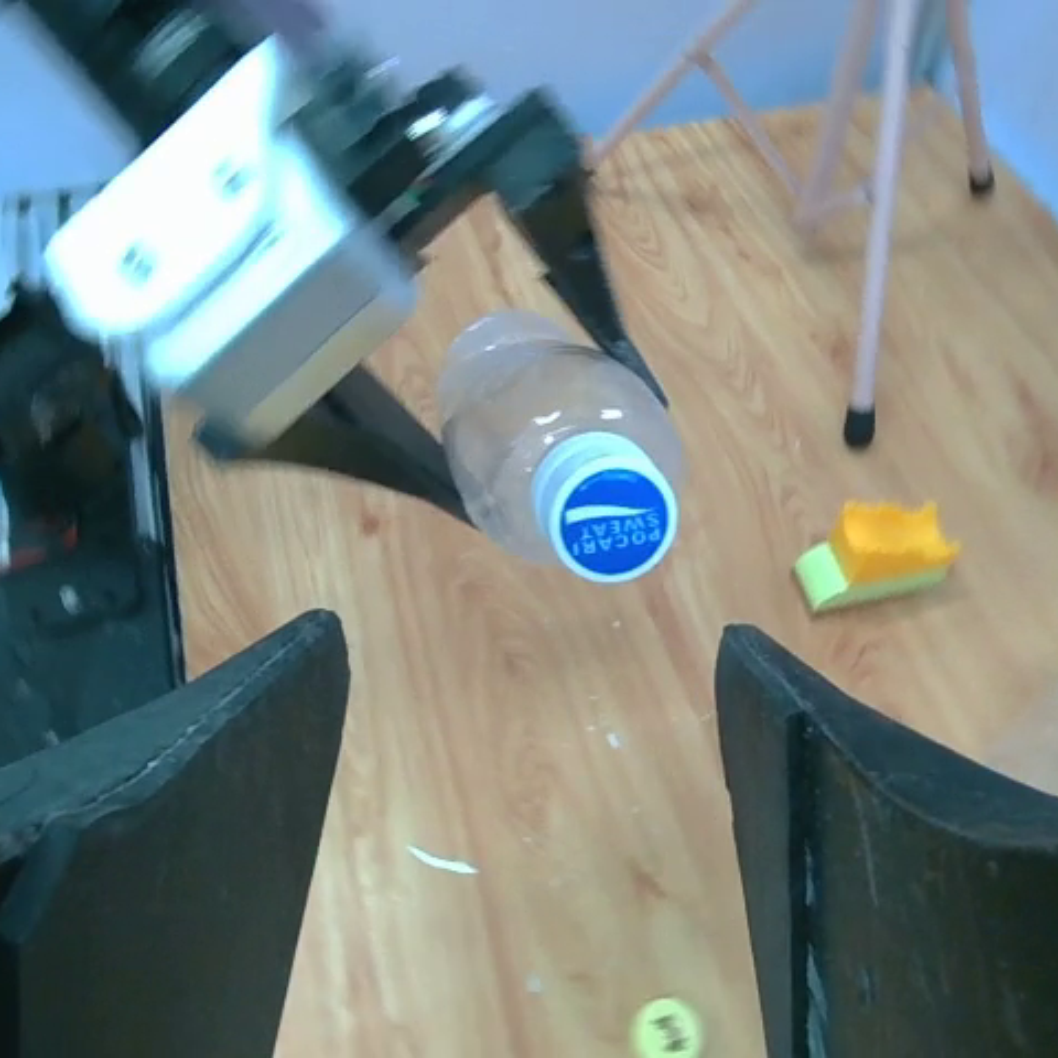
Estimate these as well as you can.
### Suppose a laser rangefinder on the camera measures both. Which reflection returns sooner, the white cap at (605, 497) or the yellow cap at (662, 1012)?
the white cap

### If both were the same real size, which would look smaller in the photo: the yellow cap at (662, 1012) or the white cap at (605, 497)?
the yellow cap

